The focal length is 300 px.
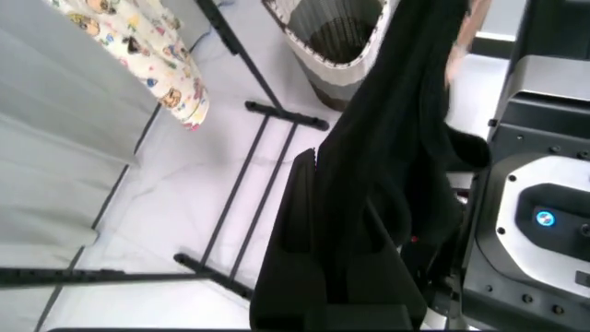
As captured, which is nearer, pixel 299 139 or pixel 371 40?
pixel 371 40

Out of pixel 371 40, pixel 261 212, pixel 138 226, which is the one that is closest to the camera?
pixel 371 40

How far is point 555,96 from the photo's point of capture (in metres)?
0.342

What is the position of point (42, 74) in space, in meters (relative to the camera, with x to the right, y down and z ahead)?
(-0.924, -0.345, 1.083)

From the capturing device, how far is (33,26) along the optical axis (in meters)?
1.014

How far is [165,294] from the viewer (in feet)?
3.980

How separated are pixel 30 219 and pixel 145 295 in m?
0.544

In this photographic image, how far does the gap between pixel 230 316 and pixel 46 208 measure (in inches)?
35.03

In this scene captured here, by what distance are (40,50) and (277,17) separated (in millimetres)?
882

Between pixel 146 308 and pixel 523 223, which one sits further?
pixel 146 308

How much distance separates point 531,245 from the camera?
31.3 cm

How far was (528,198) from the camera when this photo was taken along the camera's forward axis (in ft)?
1.093

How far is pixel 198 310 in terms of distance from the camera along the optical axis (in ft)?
3.788

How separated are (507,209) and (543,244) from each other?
4.9 cm

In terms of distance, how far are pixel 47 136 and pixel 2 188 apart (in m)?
0.236

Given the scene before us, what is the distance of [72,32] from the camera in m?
1.126

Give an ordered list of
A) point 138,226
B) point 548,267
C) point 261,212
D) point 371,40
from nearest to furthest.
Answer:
point 548,267
point 371,40
point 261,212
point 138,226

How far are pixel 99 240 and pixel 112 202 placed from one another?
182mm

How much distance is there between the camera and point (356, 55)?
129.1 centimetres

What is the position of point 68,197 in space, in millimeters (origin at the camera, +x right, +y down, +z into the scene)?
(-997, 130, 1305)

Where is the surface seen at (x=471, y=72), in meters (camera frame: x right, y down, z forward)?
(0.681, -0.370, 1.152)

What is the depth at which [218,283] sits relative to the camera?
1.125 m

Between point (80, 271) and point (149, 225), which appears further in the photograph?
point (149, 225)
